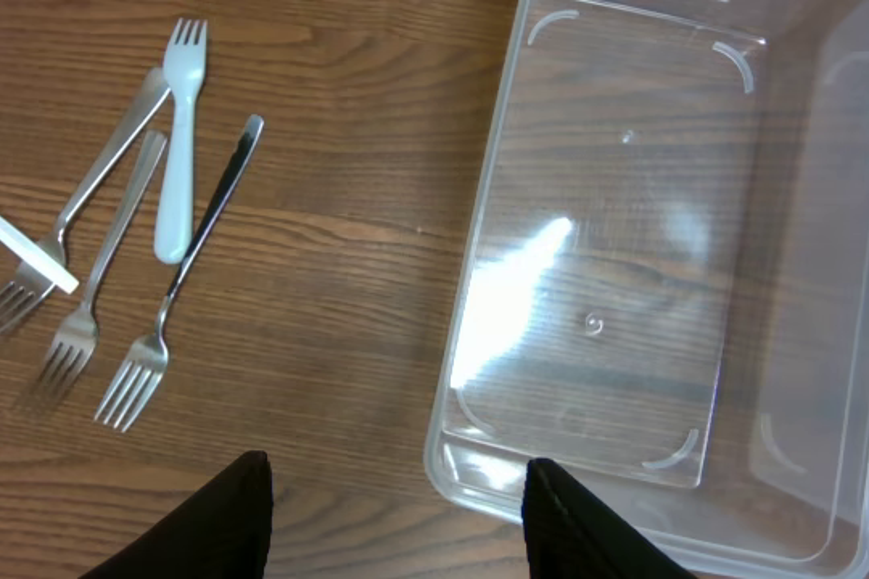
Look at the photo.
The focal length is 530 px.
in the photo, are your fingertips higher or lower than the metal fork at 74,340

lower

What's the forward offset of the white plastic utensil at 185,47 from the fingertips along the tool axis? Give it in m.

0.286 metres

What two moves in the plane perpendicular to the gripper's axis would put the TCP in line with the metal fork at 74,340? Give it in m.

0.193 metres to the left, 0.089 metres down

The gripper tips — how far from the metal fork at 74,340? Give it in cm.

28.7 centimetres

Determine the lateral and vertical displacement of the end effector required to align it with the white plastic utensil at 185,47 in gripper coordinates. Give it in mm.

134 millimetres to the left, 66 millimetres up

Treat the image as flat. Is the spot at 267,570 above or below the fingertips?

below

